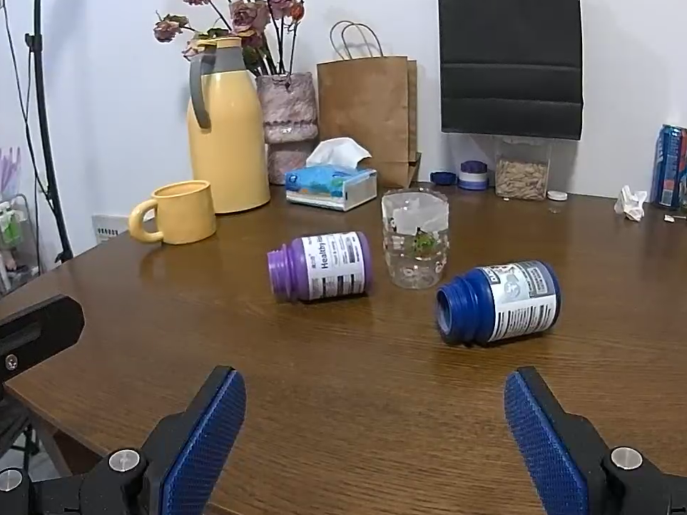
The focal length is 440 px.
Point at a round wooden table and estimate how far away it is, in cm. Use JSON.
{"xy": [382, 412], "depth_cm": 29.1}
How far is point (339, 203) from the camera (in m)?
0.719
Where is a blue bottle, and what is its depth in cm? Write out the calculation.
Location: (498, 303)
Edge pixels: (492, 265), (503, 342)
Size in pixels = √((503 − 492)² + (342 − 265)²) = 78 px
True size ≈ 6.4 cm
Depth = focal length × true size ÷ size in pixels = 440 × 6.4 ÷ 78 = 36.1 cm
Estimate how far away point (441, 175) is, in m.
0.874
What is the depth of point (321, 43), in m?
0.878
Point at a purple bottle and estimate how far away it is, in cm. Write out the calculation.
Location: (319, 266)
Edge pixels: (267, 274), (369, 262)
Size in pixels = √((369 − 267)² + (274 − 262)²) = 103 px
True size ≈ 9.9 cm
Depth = focal length × true size ÷ size in pixels = 440 × 9.9 ÷ 103 = 42.3 cm
